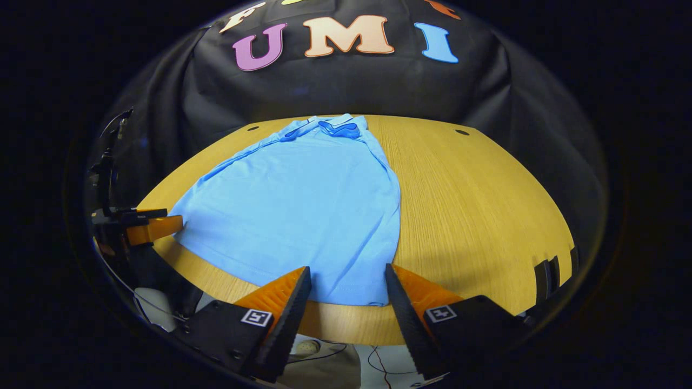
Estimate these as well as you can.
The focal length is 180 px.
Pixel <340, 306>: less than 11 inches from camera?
yes
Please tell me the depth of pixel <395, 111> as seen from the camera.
Maybe 24.7 inches.
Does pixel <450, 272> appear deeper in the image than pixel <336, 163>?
no
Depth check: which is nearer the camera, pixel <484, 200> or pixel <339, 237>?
That would be pixel <339, 237>.
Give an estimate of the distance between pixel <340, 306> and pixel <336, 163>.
It comes to 10.2 inches.
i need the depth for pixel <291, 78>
21.2 inches, roughly.
